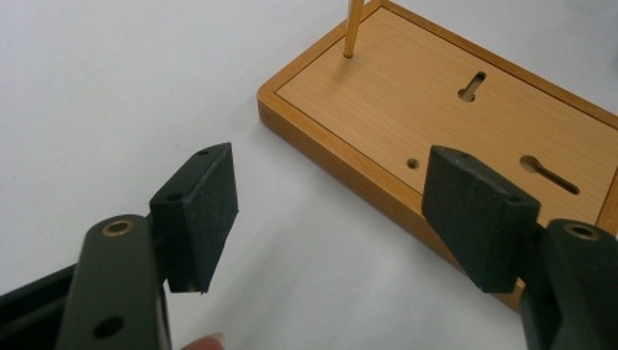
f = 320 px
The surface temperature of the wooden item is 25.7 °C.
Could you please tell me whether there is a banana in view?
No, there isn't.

What's the distance from my viewpoint to the board near [437, 94]?
169 mm

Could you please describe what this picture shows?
A wooden board with holes, keyhole-shaped slots and an upright peg sits on a pale surface, with two dark gripper fingers in the foreground.

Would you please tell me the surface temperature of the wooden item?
25.7 °C

Going by depth from the camera, is the spot at pixel [107, 133] the nearer one relative to the spot at pixel [608, 200]?
no

